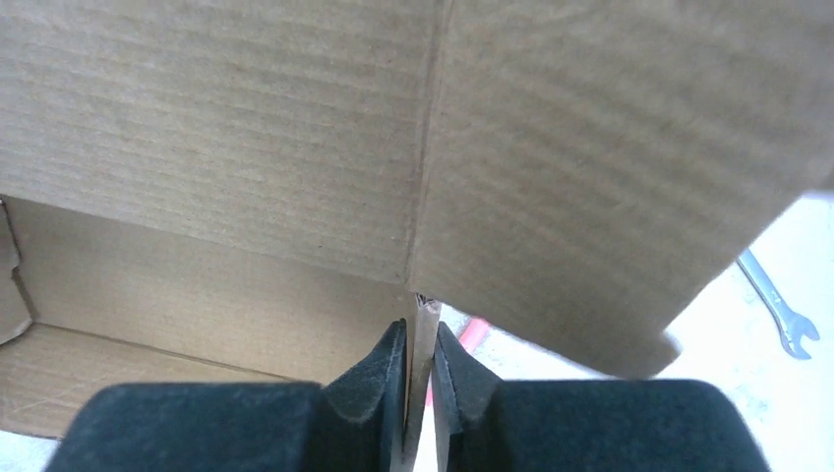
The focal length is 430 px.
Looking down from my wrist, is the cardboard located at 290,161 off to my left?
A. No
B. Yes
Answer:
B
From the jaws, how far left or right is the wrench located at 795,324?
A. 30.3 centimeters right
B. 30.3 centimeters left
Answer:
A
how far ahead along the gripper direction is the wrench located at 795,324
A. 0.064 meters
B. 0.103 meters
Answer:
B
